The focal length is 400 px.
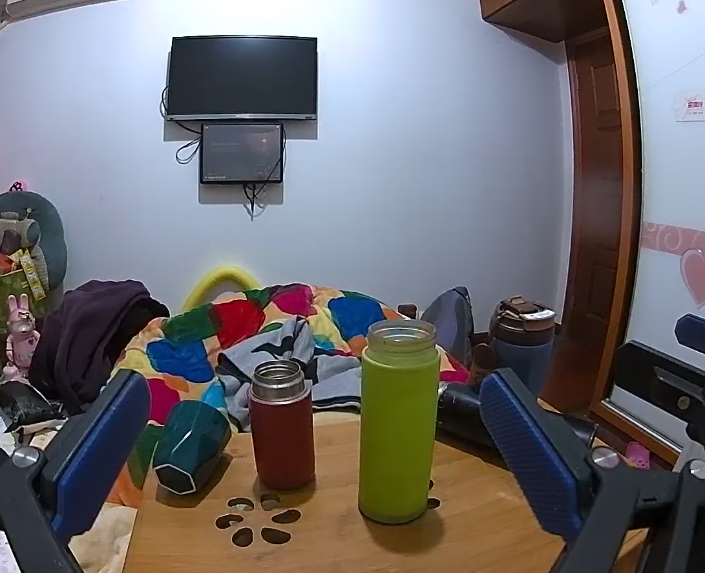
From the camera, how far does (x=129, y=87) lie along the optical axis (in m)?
1.588

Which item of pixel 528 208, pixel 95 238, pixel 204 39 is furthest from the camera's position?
pixel 528 208

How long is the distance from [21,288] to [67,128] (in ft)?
2.851

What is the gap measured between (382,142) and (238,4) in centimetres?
109.7

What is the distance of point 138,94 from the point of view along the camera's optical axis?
1613 mm

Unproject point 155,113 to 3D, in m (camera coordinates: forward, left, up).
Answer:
(1.665, 0.973, 0.857)

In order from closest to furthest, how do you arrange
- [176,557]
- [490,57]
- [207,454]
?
[176,557] < [207,454] < [490,57]

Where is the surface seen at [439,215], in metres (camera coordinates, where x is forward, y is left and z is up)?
(2.207, -0.498, 0.398)

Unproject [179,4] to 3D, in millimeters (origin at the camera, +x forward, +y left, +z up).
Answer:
(1542, 875, 1468)

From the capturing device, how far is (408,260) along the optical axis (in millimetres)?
2218

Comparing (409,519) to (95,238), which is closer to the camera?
(409,519)

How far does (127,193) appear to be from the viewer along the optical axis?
5.637ft

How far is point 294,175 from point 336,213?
11.59 inches

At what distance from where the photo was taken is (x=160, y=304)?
1124 mm

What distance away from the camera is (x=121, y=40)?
59.20 inches

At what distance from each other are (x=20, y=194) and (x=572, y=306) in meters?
3.443

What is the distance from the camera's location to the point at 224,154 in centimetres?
175.8

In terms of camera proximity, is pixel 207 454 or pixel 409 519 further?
pixel 207 454

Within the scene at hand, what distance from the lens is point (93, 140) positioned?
5.234ft

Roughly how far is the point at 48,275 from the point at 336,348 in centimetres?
146.7

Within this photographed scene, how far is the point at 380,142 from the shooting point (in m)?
2.019

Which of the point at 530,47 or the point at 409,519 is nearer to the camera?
the point at 409,519

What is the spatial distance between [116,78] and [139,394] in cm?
213.5
